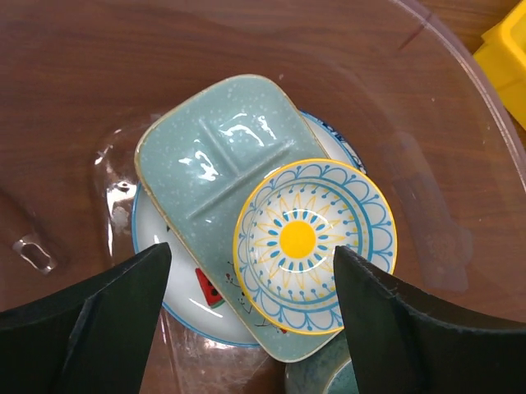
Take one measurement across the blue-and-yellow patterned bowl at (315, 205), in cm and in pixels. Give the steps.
Physical span: about 12.1 cm
Edges: (255, 307), (368, 179)
Apparent span = sqrt((368 - 255)^2 + (307 - 179)^2) = 171 px
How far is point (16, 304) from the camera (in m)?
0.272
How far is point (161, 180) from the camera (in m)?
0.237
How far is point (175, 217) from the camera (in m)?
0.236
